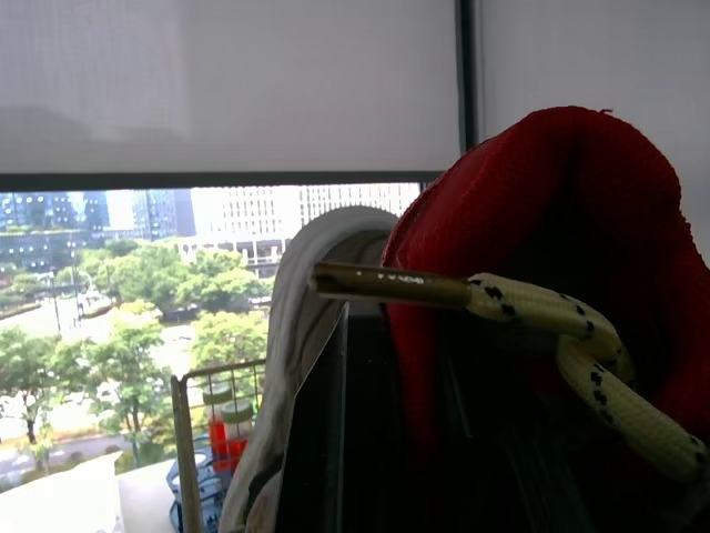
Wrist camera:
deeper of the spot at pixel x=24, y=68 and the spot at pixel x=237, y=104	The spot at pixel x=237, y=104.
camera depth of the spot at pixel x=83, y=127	75 cm.
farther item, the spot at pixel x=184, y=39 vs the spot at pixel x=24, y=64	The spot at pixel x=184, y=39.
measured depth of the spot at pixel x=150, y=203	84 cm.
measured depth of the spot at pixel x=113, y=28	75 cm.
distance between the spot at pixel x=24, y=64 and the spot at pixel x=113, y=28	15 cm.
